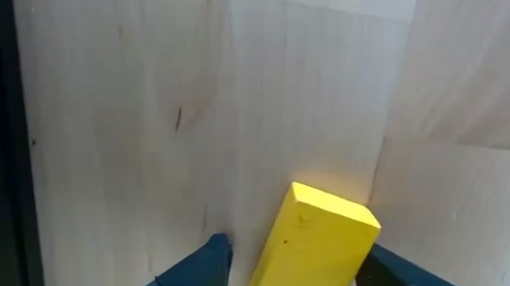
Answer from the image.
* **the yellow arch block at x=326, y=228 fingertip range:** 2.6 centimeters
